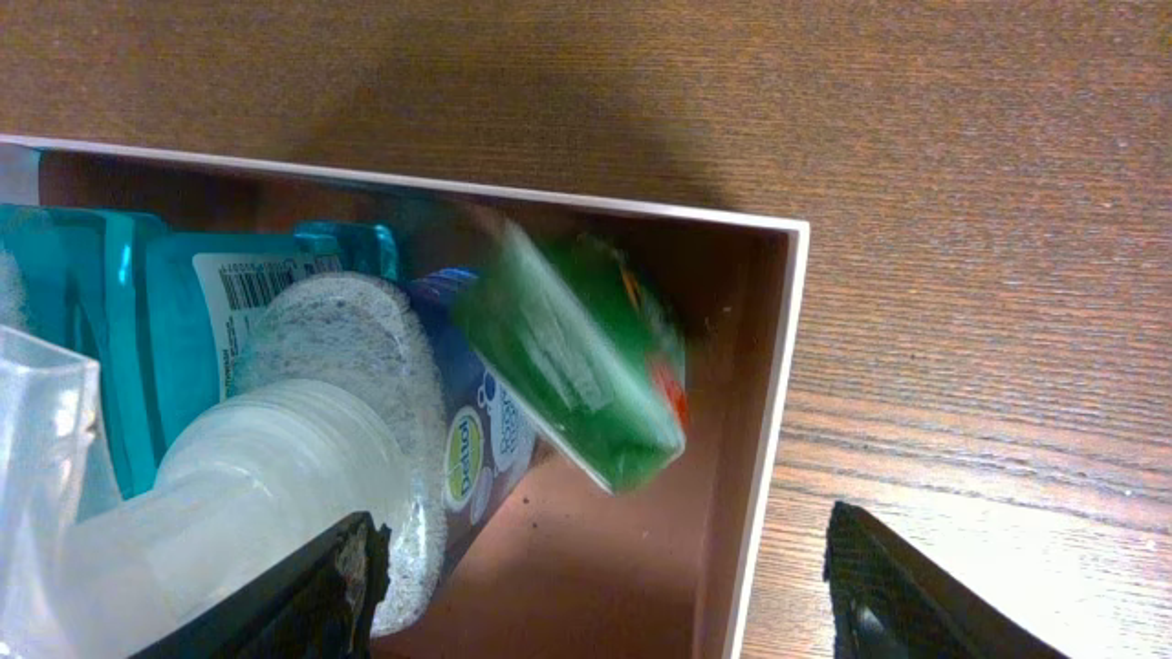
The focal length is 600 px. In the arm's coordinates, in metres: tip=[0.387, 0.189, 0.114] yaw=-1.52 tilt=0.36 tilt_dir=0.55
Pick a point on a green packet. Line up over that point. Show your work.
Green packet: pixel (568, 326)
Where the gripper would land: (610, 468)
Offset right in the picture ≈ -0.009 m
Offset up in the picture ≈ 0.031 m
Picture right, in the arm's axes = (cos(yaw), sin(yaw)) = (cos(-1.52), sin(-1.52)) = (0.051, -0.999)
Picture up, in the arm's axes = (-sin(yaw), cos(yaw)) = (0.999, 0.051)
Move = offset right · picture right + offset up · picture up = -0.009 · (0.051, -0.999) + 0.031 · (0.999, 0.051) = (0.031, 0.011) m
New position = tip + move = (0.387, 0.189) + (0.031, 0.011) = (0.418, 0.200) m
Distance to move = √(0.031² + 0.011²) = 0.033 m
Already lined up (within 0.02 m)? 0.033 ≥ 0.02, so no
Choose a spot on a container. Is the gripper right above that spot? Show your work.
Container: pixel (599, 575)
Where the gripper would land: (610, 468)
Offset right in the picture ≈ -0.016 m
Offset up in the picture ≈ -0.075 m
Picture right, in the arm's axes = (cos(yaw), sin(yaw)) = (cos(-1.52), sin(-1.52)) = (0.051, -0.999)
Picture up, in the arm's axes = (-sin(yaw), cos(yaw)) = (0.999, 0.051)
Move = offset right · picture right + offset up · picture up = -0.016 · (0.051, -0.999) + (-0.075) · (0.999, 0.051) = (-0.076, 0.012) m
New position = tip + move = (0.387, 0.189) + (-0.076, 0.012) = (0.311, 0.201) m
Distance to move = √((-0.076)² + 0.012²) = 0.077 m
Lined up (within 0.02 m)? 0.077 ≥ 0.02, so no
